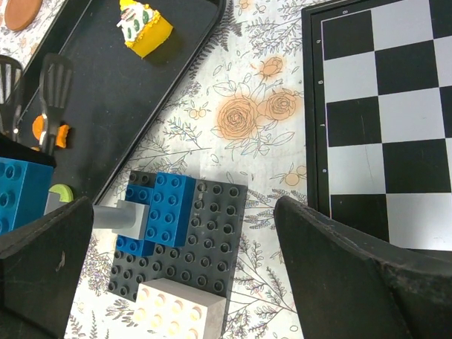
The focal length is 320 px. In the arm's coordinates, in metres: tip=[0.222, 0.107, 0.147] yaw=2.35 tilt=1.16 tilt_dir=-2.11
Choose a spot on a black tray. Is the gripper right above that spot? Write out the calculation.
Black tray: at (123, 84)
Spot straight below the gripper: (269, 217)
Offset right in the picture ≈ -0.163 m
Offset up in the picture ≈ 0.161 m
Picture right, in the arm's axes = (cos(yaw), sin(yaw)) = (cos(2.35), sin(2.35)) = (-0.703, 0.711)
Picture up, in the arm's axes = (-sin(yaw), cos(yaw)) = (-0.711, -0.703)
Move = offset right * picture right + offset up * picture up = -0.163 * (-0.703, 0.711) + 0.161 * (-0.711, -0.703) = (0.000, -0.229) m
Goal = tip + move = (0.222, 0.107) + (0.000, -0.229) = (0.222, -0.122) m
Distance to move = sqrt(0.000^2 + (-0.229)^2) = 0.229 m
Lined up (within 0.02 m)? 0.229 >= 0.02, so no
